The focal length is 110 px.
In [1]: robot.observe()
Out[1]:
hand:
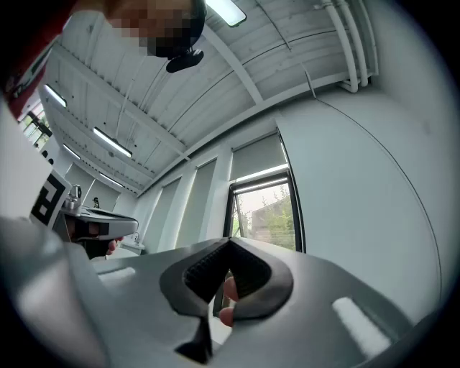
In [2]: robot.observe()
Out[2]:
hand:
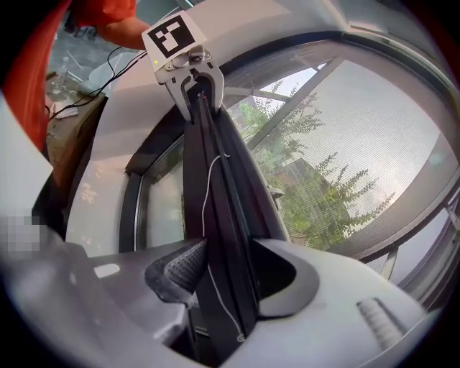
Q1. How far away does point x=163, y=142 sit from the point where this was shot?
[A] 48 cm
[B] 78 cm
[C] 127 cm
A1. [A] 48 cm

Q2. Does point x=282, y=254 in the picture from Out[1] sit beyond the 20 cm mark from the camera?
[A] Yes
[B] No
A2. [B] No

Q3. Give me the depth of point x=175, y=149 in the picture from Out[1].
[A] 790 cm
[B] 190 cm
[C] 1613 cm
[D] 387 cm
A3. [B] 190 cm

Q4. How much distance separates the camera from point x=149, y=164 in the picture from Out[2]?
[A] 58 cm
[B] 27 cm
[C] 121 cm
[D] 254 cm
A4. [A] 58 cm

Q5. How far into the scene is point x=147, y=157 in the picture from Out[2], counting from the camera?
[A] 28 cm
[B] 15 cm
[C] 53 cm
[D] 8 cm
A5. [C] 53 cm

